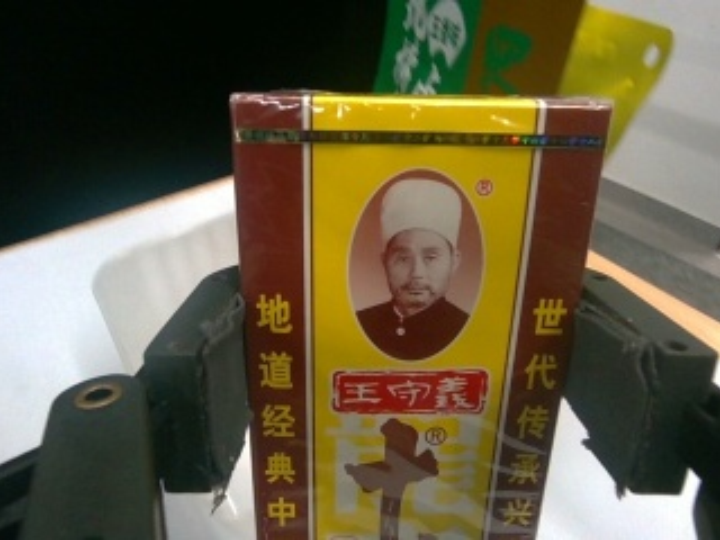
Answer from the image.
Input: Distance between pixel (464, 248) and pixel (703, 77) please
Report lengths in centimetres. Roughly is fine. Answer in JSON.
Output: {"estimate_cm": 164}
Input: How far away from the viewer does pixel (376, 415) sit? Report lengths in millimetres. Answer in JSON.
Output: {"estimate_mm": 87}
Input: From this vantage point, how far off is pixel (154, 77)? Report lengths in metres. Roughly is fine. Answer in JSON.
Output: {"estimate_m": 1.12}
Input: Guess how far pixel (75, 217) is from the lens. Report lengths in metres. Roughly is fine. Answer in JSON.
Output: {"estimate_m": 1.21}
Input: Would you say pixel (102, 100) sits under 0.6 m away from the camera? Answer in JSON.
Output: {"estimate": false}
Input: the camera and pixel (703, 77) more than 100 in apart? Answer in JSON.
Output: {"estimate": false}
